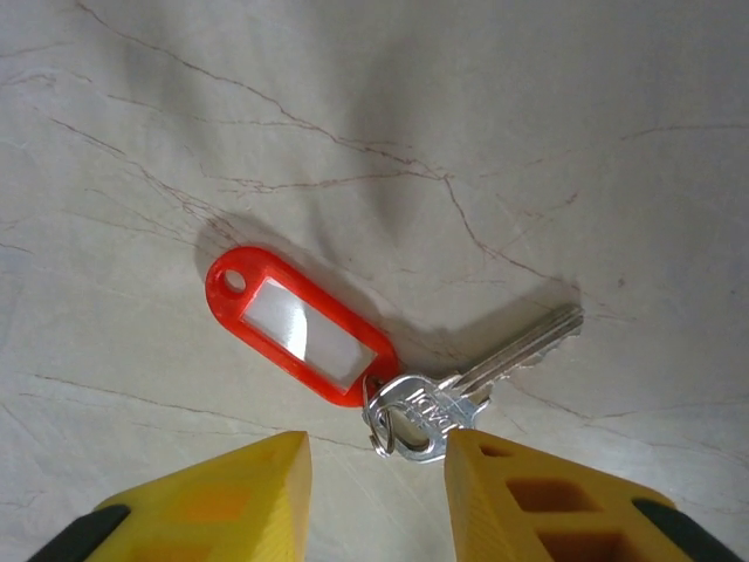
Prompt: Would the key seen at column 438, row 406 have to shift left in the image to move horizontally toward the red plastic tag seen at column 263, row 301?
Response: yes

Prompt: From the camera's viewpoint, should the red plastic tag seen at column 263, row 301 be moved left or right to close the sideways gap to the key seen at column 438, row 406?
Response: right

